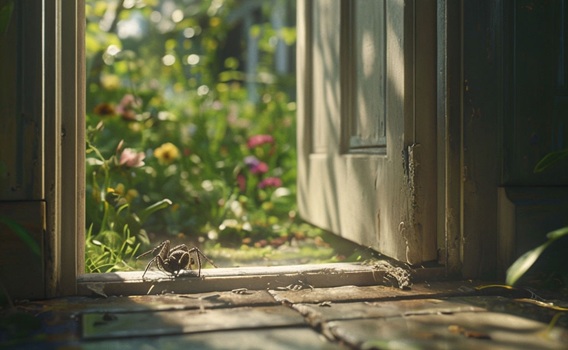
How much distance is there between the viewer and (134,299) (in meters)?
1.58

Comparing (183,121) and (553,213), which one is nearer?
(553,213)

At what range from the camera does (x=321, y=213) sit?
2605mm

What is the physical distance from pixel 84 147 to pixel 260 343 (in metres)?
0.98

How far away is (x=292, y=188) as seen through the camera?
3498 millimetres

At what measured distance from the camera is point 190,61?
4285 millimetres

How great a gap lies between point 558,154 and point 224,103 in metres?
3.19

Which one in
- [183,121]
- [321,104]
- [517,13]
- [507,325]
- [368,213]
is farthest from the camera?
[183,121]

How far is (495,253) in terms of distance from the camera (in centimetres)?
175

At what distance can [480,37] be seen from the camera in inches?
68.6

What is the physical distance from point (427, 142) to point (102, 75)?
2.58 m

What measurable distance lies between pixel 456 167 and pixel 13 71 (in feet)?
4.29

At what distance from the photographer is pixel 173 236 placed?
2.75m

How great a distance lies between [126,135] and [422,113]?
1883 millimetres

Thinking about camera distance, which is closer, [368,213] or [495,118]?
[495,118]

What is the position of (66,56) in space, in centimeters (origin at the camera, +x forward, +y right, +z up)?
(166, -64, 35)

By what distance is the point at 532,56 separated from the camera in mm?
1737

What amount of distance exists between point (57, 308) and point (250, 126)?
9.57ft

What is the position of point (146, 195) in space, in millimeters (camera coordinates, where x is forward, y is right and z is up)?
(2932, -712, -104)

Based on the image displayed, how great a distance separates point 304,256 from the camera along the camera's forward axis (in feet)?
8.00

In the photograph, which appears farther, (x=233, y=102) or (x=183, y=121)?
(x=233, y=102)

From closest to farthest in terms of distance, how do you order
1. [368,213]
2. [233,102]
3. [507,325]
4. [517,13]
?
[507,325] < [517,13] < [368,213] < [233,102]

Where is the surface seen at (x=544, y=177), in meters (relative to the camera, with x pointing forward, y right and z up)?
(1.75, 0.80, -0.01)
